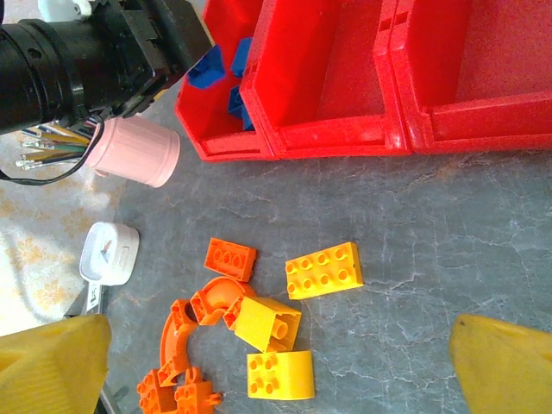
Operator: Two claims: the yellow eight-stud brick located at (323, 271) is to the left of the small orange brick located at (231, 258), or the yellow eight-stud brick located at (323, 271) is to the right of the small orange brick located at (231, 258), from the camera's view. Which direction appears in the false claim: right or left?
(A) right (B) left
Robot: (B) left
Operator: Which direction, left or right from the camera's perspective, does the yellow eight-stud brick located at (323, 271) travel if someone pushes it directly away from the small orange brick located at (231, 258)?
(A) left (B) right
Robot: (B) right
